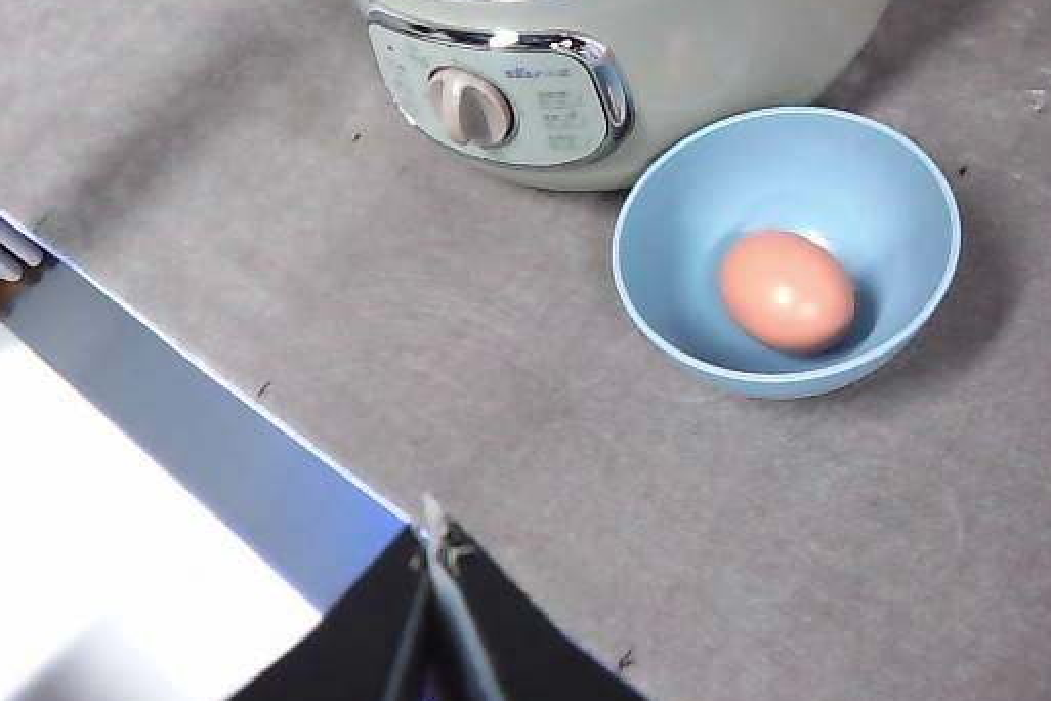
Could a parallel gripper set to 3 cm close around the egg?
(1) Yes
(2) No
2
